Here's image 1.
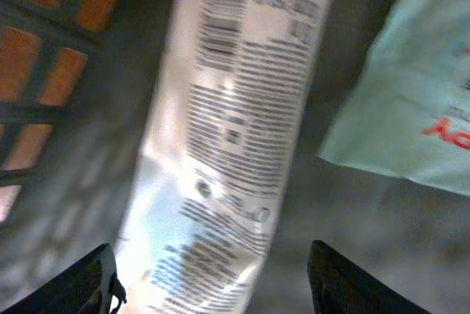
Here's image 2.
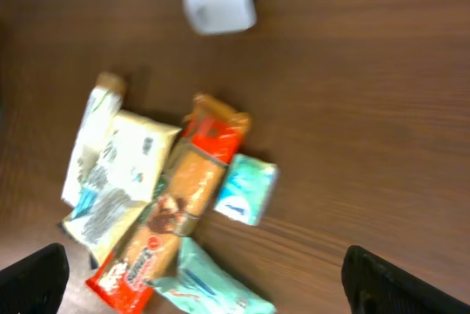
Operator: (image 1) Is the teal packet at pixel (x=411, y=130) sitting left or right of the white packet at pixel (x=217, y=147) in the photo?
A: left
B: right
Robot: B
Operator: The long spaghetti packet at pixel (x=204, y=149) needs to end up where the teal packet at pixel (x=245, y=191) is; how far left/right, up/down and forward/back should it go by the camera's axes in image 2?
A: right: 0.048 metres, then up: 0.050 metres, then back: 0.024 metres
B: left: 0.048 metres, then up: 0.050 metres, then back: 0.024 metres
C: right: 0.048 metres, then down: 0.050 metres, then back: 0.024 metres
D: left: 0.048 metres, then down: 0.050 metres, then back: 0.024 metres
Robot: C
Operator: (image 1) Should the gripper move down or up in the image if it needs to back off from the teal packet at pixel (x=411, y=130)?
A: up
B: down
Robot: B
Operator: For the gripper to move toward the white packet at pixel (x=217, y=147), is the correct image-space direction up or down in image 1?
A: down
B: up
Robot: B
